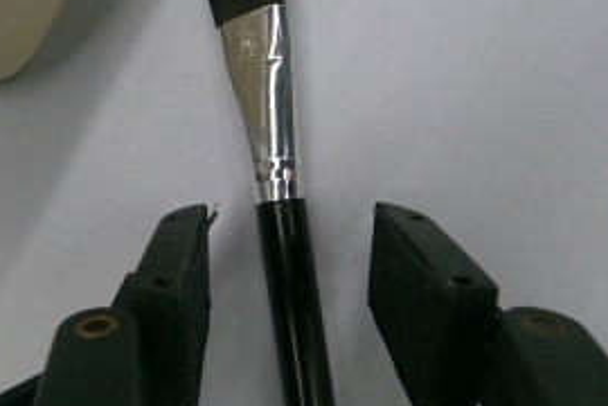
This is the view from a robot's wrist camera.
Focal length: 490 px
[request] longest dimension the silver ferrule
[reply] 5 centimetres
[request] From where this photo was taken, how far away is the silver ferrule?
[reply] 12 centimetres
